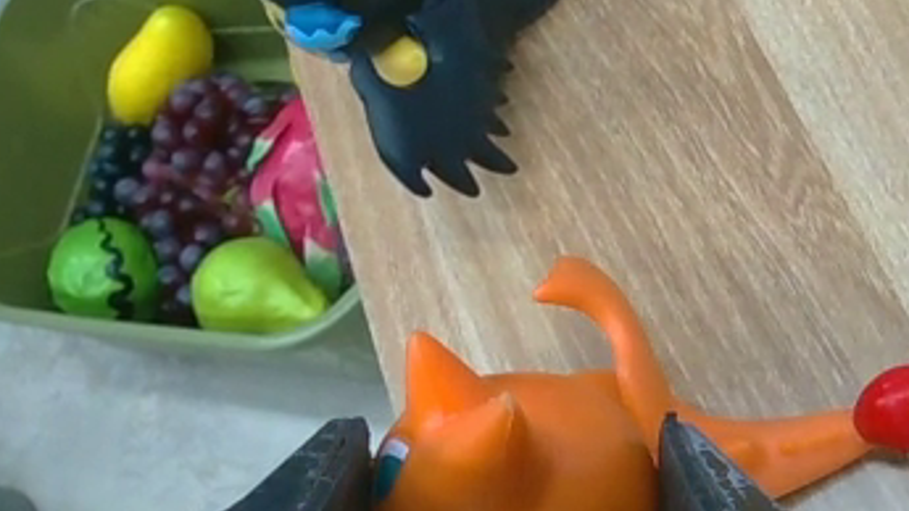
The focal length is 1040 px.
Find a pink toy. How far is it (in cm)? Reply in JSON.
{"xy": [291, 198], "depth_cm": 64.6}
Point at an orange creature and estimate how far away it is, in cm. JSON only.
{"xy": [515, 488], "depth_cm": 12.8}
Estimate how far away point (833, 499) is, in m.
0.17
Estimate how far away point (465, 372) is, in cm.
13.6
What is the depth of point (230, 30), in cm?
77.9
